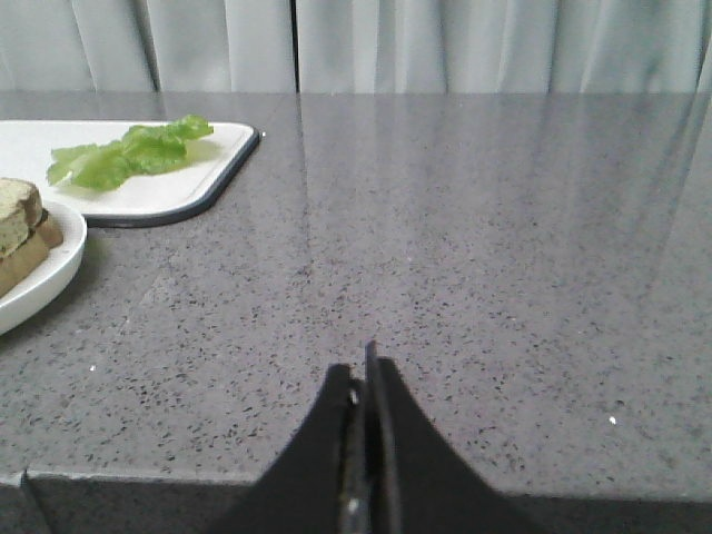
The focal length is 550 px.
What's the lateral misalignment of the bread near 30,233 relative to the jaws?
A: 190 mm to the left
B: 190 mm to the right
A: 190 mm to the left
Fingertips to the white plate near 46,283: how far?
A: 131 mm
B: 77 mm
C: 224 mm
D: 45 mm
C: 224 mm
Ignoring left-right and up-down, how far ahead of the fingers along the tool axis is the bread near 30,233?
A: 202 mm
B: 107 mm
A: 202 mm
